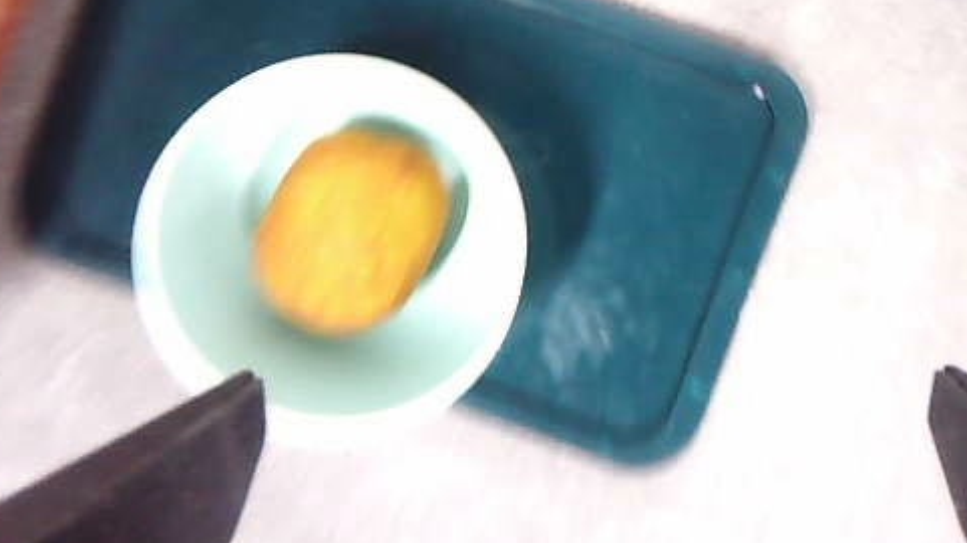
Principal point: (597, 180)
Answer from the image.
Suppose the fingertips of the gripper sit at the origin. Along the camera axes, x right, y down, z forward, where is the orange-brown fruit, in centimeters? (-8.1, -1.4, 17.1)
